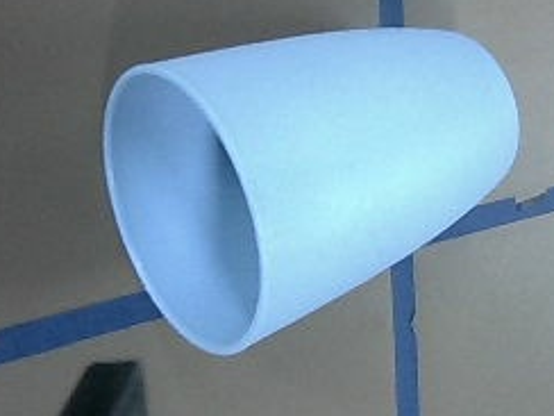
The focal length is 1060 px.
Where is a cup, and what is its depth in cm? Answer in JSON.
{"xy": [284, 167], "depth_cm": 26.4}
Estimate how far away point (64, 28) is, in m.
0.302
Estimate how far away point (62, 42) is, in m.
0.302
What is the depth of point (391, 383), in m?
0.385
